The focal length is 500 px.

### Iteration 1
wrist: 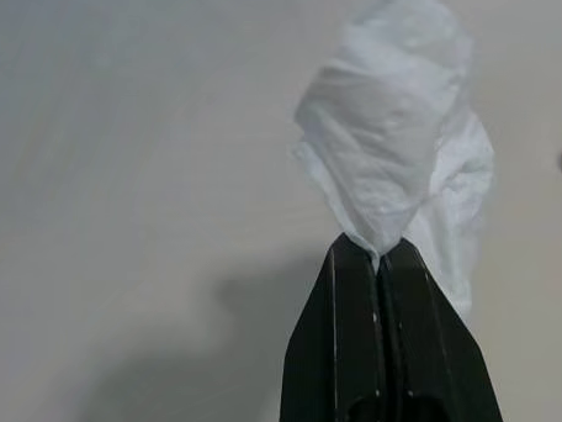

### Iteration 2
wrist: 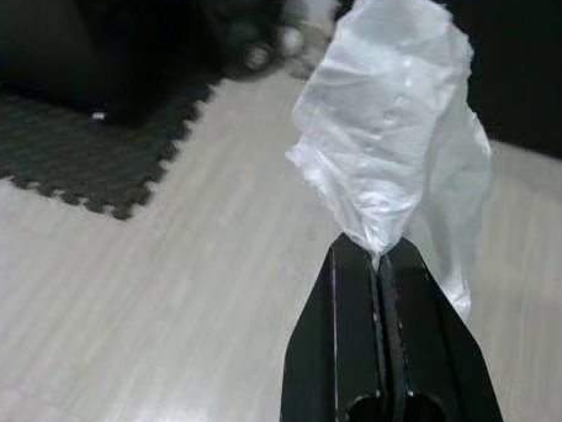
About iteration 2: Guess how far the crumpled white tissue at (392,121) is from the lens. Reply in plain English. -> It's about 9.9 centimetres away.
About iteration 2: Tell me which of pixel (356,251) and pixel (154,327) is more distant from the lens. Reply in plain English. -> I'd go with pixel (154,327).
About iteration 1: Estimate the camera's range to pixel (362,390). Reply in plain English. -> Looks like 6.6 centimetres.
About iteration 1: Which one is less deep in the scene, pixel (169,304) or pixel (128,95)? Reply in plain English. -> Looks like pixel (169,304).
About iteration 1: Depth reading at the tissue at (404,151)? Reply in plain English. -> Maybe 9.3 centimetres.
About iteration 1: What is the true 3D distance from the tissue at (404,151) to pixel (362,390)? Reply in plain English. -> About 4.6 centimetres, straight-line.
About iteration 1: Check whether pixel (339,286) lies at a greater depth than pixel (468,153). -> no
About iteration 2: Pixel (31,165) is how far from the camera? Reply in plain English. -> Around 97.7 centimetres.
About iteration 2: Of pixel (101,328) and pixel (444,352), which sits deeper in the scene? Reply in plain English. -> Pixel (101,328), by depth.
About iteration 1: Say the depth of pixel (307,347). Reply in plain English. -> Looks like 7.4 centimetres.
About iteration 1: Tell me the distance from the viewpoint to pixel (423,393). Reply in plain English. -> Estimated at 6.4 centimetres.
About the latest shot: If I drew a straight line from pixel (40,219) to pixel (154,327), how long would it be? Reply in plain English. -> 30.5 centimetres or so.
